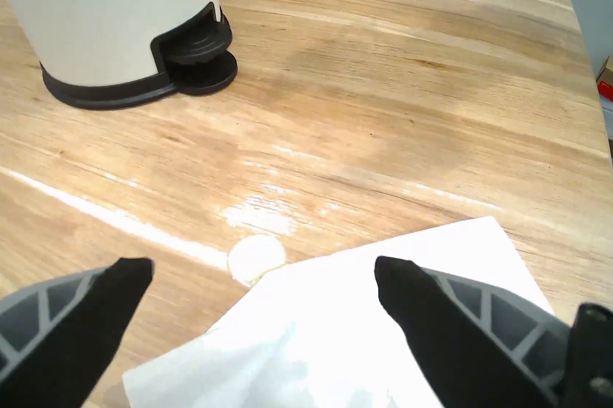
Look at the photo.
In terms of distance to the camera, between the spill and the white tissue the larger belongs to the spill.
The physical width of the spill comes out to 33 mm.
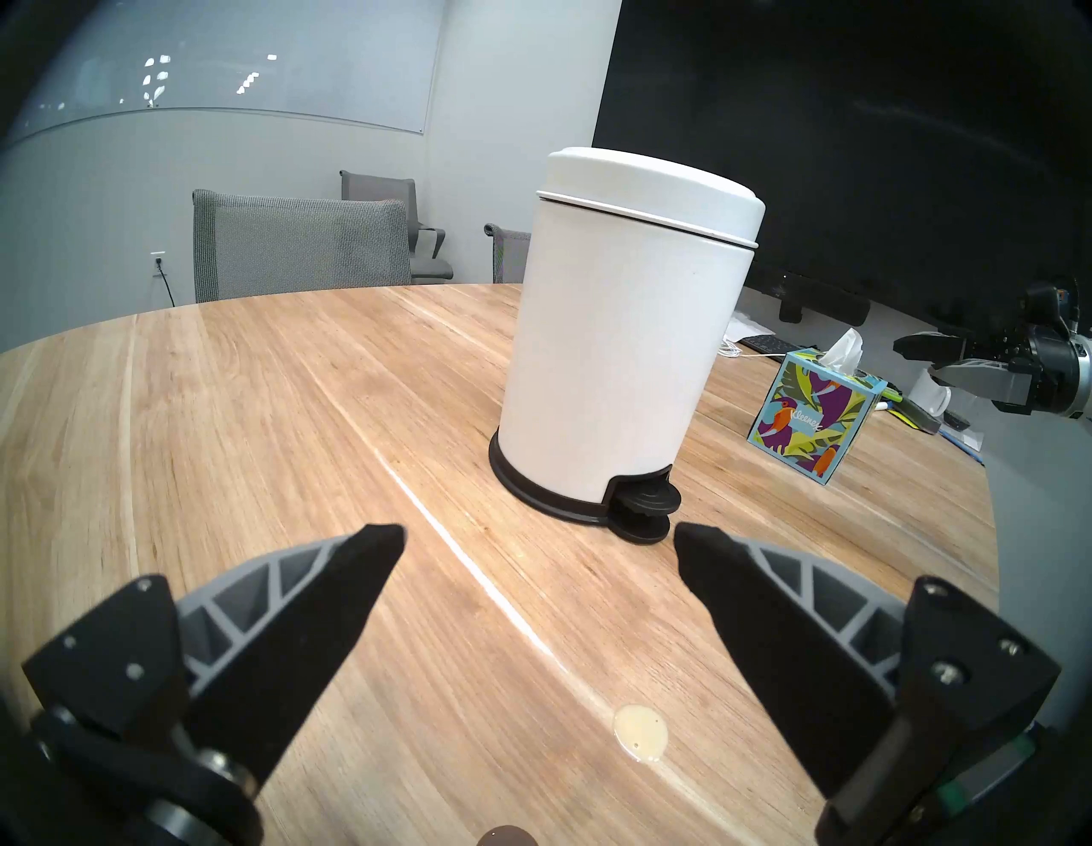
In terms of distance to the camera, between the paler glossy blob and the colourful tissue box the larger belongs to the colourful tissue box.
The physical width of the colourful tissue box comes out to 112 mm.
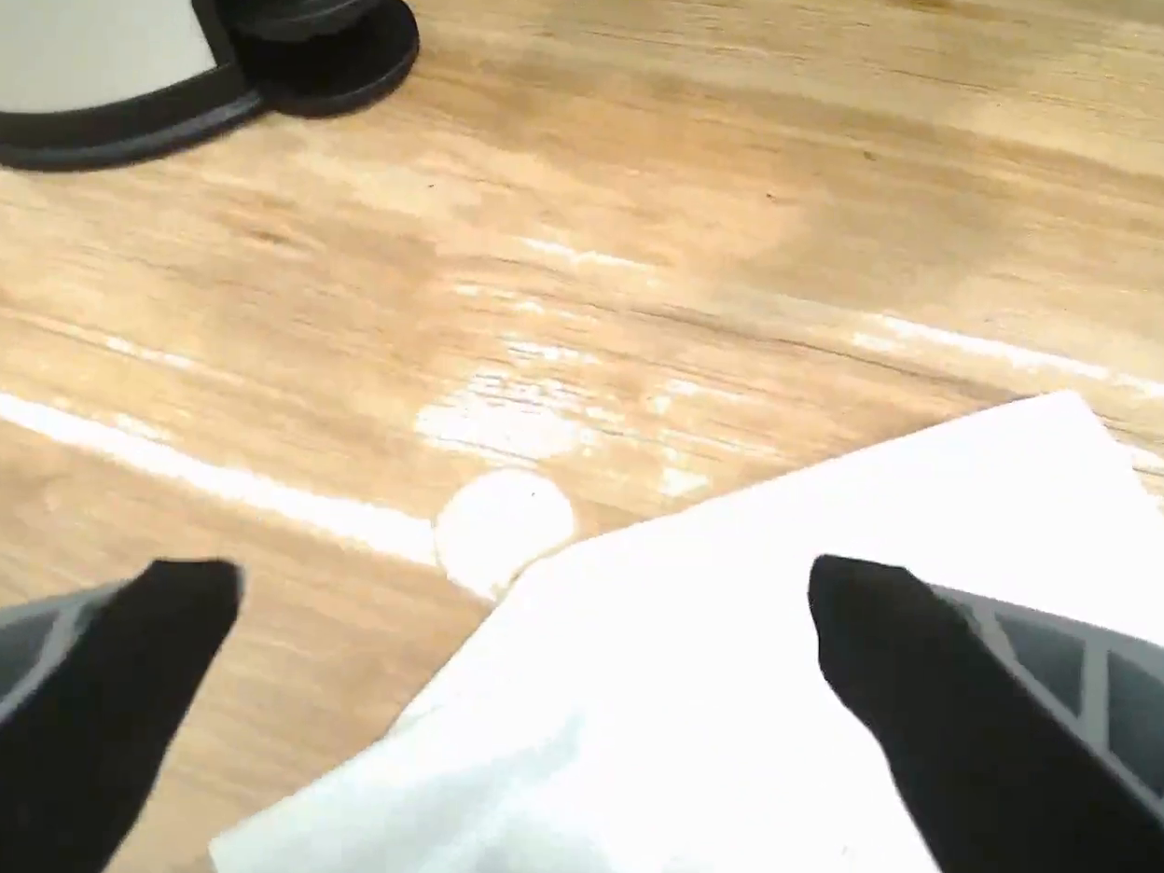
The physical width of the small round pale glossy spill comes out to 33 mm.
